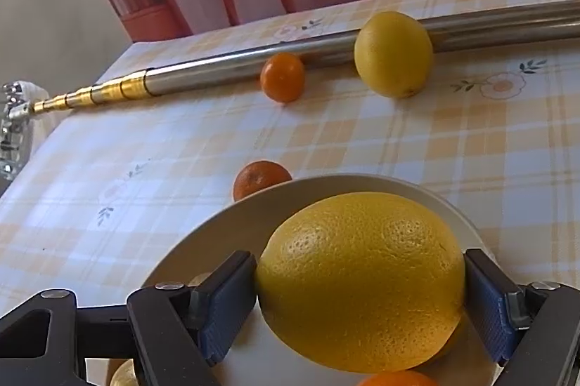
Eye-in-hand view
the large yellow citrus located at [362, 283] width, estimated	0.050 m
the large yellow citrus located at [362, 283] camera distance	0.114 m
